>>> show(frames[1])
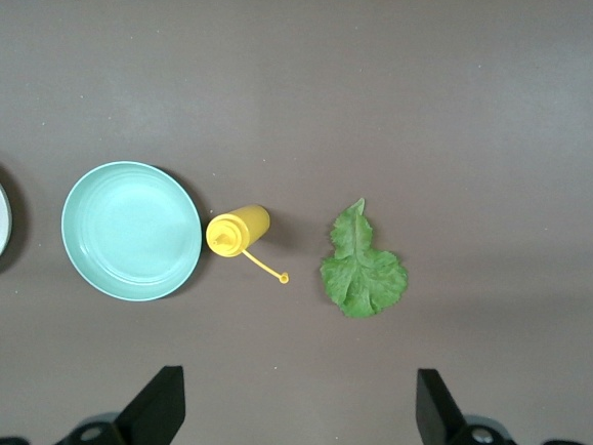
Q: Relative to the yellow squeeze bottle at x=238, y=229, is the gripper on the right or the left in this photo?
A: Right.
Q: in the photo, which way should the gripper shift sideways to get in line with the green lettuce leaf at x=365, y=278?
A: Right.
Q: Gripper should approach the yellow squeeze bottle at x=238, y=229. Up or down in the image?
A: Up.
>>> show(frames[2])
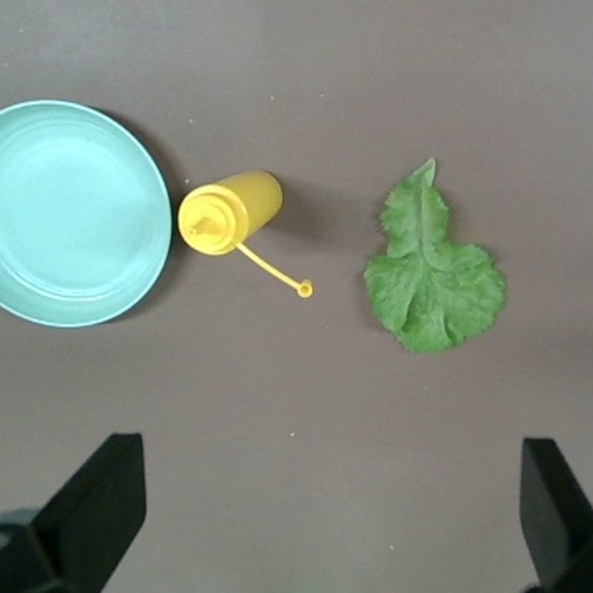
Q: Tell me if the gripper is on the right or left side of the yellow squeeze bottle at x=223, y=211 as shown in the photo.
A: Right.
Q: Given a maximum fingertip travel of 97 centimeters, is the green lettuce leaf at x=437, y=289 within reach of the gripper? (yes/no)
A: Yes.
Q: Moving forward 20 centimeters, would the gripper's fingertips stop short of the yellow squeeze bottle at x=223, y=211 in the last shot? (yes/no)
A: Yes.
